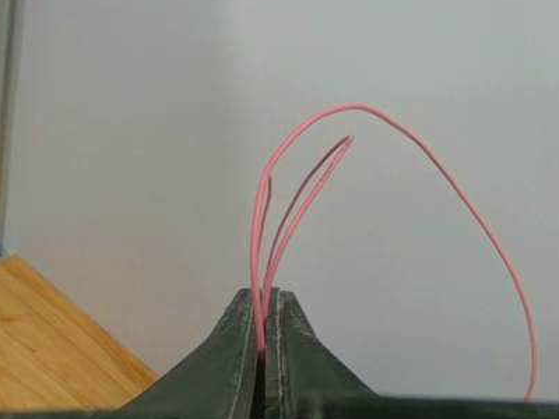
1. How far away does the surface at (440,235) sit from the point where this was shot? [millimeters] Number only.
510
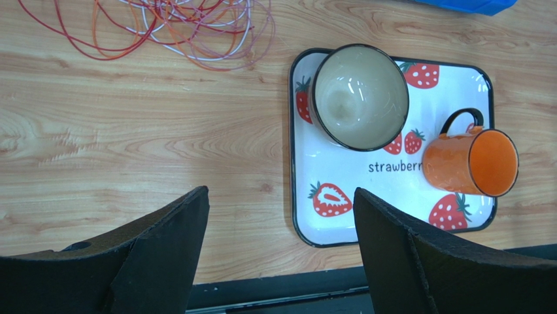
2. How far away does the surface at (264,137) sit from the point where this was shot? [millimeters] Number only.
371
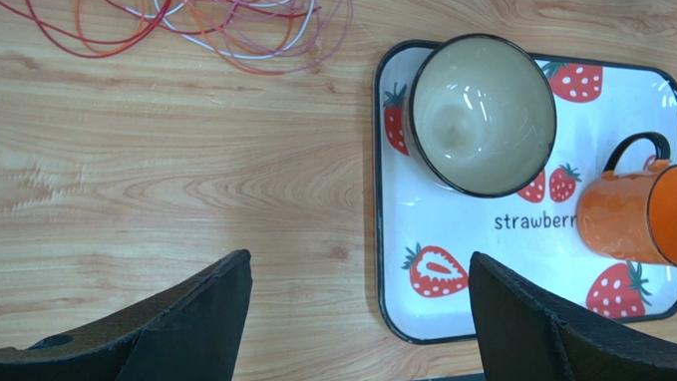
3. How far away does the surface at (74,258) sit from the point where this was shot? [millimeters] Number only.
324
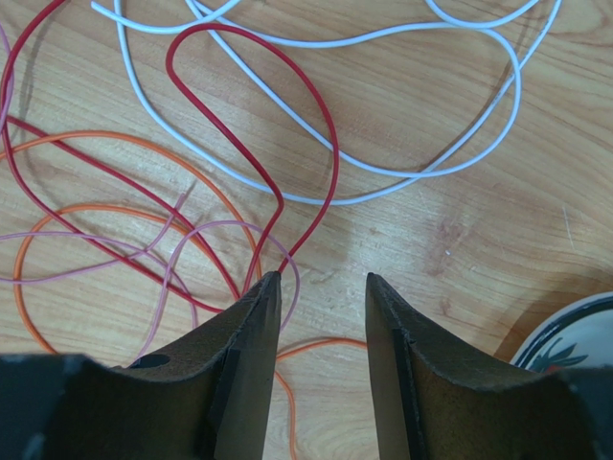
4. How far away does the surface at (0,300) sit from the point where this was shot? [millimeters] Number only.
172
